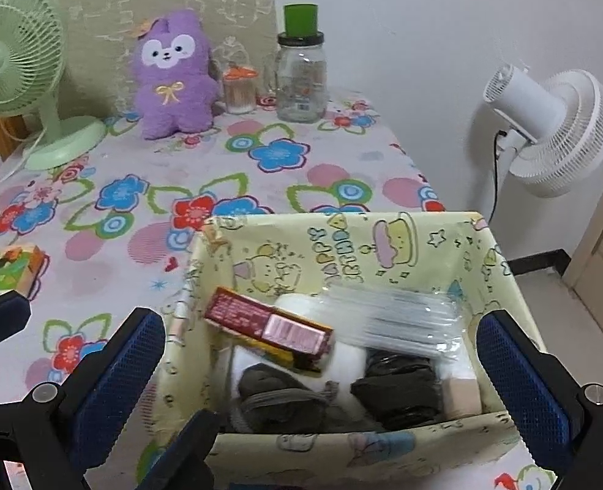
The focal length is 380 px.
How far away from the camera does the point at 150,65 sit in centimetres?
51.3

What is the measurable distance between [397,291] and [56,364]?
288mm

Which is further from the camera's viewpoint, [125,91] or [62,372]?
[125,91]

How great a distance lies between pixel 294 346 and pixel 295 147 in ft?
1.23

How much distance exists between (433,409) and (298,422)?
7.8 centimetres

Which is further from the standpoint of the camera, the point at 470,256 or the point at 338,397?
the point at 470,256

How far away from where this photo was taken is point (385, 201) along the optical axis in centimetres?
42.0

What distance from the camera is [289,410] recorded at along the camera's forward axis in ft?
0.62

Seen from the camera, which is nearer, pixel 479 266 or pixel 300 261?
pixel 479 266

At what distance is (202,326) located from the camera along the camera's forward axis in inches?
8.32

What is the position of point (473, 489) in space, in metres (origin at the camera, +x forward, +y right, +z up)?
(0.190, 0.108, -0.164)

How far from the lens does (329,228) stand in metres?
0.25

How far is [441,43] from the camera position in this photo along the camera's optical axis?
2.105 feet

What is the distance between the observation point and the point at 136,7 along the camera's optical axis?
1.721 ft

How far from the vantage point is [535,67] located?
2.250 feet

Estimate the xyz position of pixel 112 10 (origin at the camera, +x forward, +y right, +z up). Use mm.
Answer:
(517, -347, 406)

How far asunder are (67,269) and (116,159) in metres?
0.23

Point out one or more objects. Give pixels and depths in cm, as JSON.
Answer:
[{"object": "basket", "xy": [354, 451], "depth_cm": 13.8}]
